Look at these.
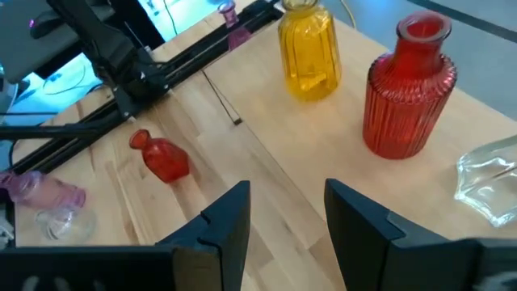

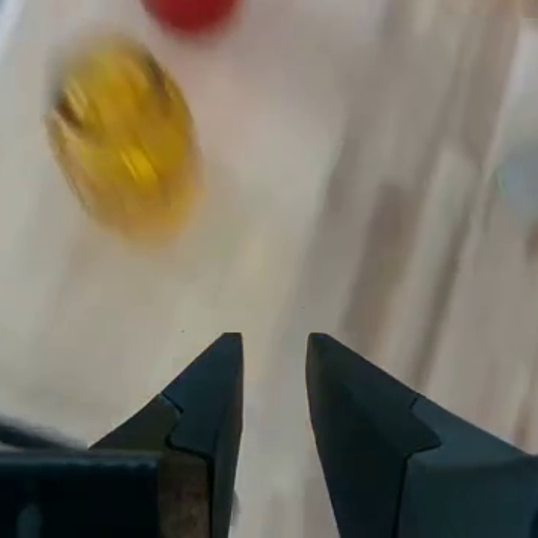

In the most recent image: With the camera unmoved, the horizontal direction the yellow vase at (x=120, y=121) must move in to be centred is right.
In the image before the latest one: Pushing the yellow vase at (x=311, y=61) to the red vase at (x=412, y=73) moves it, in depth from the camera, closer
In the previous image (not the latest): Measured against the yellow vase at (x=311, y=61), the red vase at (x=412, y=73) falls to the right in the image.
